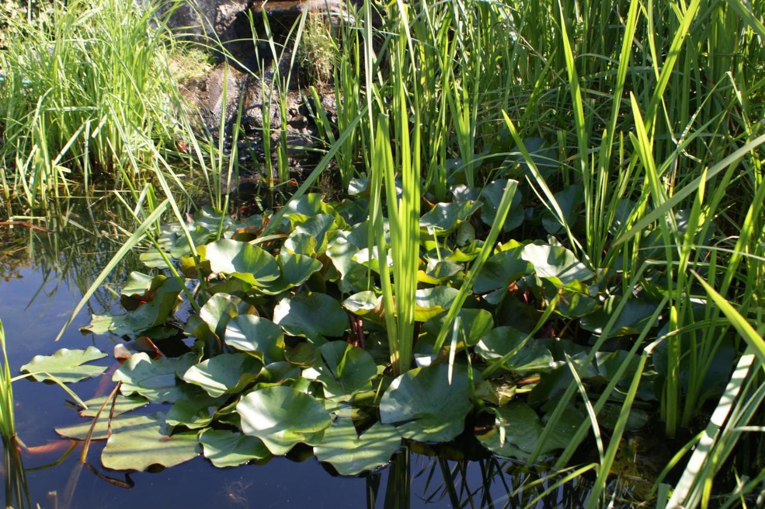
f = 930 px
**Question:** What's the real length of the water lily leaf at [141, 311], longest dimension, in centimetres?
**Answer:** 24.5 centimetres.

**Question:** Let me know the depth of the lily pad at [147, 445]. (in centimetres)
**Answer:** 175.5 centimetres.

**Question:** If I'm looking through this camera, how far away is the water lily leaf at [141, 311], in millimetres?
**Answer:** 2167 millimetres.

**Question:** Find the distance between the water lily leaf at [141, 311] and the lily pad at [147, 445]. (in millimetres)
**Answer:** 485 millimetres.

